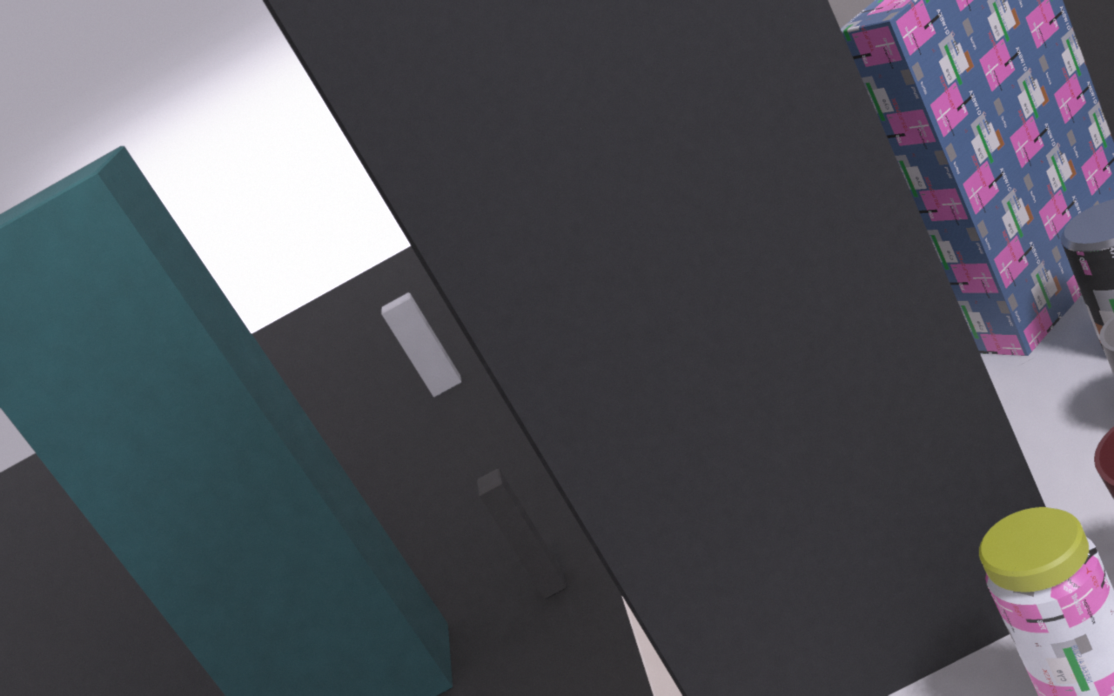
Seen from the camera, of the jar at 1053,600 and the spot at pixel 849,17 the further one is the spot at pixel 849,17.
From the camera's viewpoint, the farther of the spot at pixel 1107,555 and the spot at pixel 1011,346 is the spot at pixel 1011,346.
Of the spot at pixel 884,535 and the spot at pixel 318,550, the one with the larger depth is the spot at pixel 318,550.
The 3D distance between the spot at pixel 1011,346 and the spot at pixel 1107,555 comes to 0.29 m.
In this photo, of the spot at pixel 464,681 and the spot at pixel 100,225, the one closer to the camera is the spot at pixel 100,225.
